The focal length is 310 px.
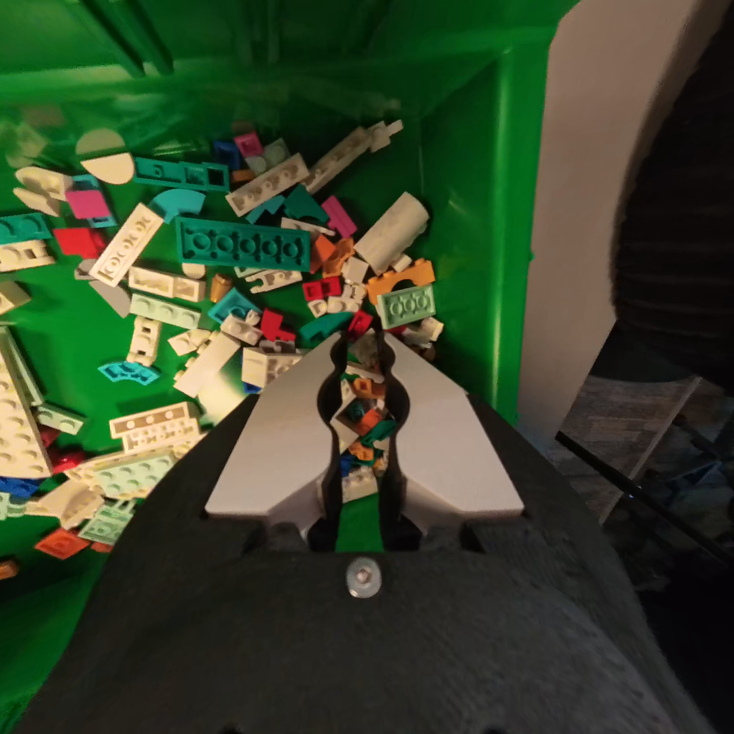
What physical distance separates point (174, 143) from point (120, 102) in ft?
0.096

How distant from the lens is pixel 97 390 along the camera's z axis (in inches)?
5.25

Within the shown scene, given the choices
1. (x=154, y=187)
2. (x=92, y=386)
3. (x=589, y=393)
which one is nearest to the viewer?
(x=154, y=187)

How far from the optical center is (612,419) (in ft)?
5.112

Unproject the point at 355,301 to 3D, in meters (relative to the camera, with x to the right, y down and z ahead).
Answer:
(-0.005, -0.031, 0.146)

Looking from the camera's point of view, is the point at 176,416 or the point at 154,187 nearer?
the point at 154,187

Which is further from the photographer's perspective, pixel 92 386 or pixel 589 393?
pixel 589 393

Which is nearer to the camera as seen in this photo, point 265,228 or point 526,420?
point 265,228

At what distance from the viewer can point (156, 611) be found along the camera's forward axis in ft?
0.160

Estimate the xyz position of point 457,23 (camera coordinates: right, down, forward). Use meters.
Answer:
(0.021, -0.078, 0.070)

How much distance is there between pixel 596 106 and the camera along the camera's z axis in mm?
144

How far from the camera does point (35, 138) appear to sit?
84mm

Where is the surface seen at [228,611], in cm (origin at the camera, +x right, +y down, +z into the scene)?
(-2.1, 3.7, 4.6)

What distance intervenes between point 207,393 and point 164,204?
0.080 meters

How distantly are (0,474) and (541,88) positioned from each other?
0.238 metres

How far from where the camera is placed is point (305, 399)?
0.094 metres

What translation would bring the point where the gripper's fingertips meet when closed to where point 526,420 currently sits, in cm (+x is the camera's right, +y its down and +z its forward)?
(11.6, 5.4, 7.3)

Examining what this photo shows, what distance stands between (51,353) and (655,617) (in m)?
0.352

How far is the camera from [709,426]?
1889mm

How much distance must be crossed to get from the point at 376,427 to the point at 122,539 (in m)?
0.126

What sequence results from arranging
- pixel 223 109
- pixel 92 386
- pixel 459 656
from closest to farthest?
1. pixel 459 656
2. pixel 223 109
3. pixel 92 386

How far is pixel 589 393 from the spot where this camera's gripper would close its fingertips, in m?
1.638

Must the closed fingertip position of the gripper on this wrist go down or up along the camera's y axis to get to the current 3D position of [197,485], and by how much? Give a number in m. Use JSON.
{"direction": "down", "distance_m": 0.041}

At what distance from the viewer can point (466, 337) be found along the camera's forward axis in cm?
14.0

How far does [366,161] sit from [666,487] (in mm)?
2814

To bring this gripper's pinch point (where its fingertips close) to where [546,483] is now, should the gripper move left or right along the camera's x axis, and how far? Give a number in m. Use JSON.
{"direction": "right", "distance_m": 0.040}

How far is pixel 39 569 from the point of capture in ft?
0.531
